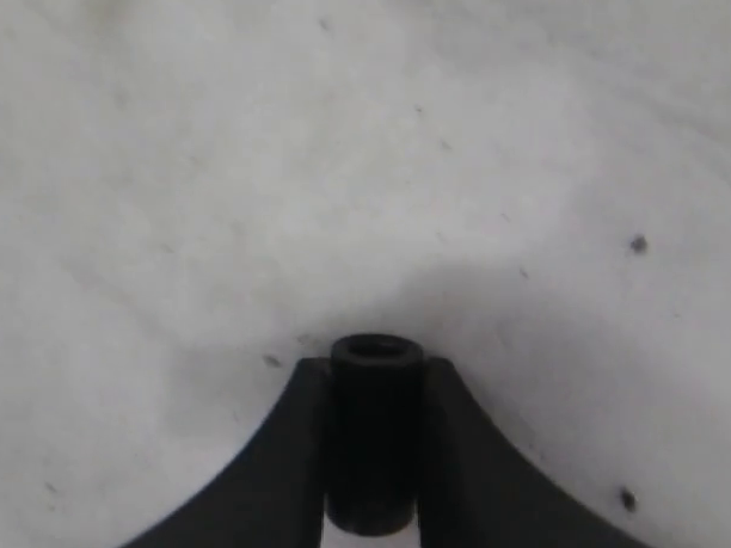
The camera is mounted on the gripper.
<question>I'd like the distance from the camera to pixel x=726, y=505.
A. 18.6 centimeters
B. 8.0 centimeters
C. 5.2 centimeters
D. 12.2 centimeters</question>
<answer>D.</answer>
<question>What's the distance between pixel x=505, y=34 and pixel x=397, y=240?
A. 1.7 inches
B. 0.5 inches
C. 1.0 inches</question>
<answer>A.</answer>
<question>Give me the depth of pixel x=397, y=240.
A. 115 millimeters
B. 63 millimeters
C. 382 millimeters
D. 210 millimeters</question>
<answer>A.</answer>
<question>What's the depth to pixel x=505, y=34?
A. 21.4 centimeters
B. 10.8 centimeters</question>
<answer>B.</answer>
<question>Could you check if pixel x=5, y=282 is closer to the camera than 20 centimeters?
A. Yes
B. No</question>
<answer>A.</answer>
